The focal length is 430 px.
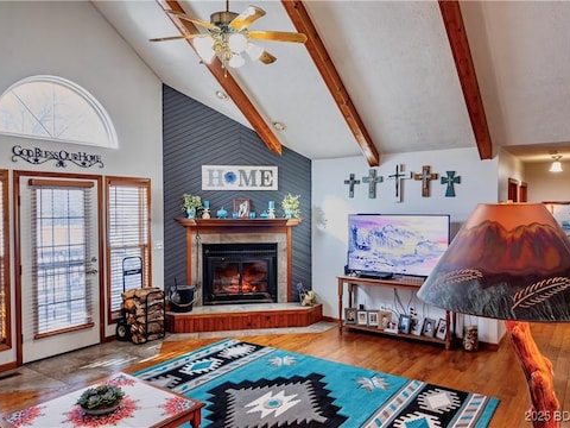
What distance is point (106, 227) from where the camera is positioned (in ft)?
18.2

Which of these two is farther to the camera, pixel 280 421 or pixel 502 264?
pixel 280 421

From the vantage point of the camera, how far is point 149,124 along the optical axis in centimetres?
602

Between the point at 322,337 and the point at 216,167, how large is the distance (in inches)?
113

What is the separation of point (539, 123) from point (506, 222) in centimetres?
426

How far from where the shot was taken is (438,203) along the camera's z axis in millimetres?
5653

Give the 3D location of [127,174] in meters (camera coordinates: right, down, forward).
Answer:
(-2.08, -0.53, 5.76)

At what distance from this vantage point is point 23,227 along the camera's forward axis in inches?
188

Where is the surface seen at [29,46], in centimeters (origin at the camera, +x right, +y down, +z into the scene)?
(-280, -183, 477)

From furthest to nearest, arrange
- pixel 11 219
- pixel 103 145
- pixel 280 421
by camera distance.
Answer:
pixel 103 145 → pixel 11 219 → pixel 280 421

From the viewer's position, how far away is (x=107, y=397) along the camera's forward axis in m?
2.73

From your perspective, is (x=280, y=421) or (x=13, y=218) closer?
(x=280, y=421)

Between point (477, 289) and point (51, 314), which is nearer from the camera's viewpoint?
point (477, 289)

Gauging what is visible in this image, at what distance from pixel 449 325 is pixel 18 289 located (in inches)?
194

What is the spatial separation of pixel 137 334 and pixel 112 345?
318mm

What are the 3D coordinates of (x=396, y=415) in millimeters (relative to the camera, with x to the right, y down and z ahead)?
(922, 1670, 3592)

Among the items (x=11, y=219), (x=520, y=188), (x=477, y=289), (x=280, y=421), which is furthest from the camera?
(x=520, y=188)

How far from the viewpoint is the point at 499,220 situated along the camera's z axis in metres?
1.19

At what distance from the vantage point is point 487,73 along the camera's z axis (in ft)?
13.9

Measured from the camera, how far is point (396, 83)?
467 cm

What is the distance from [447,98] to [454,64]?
0.53 meters

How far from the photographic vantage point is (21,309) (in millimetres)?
4755

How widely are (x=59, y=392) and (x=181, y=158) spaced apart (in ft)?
11.0
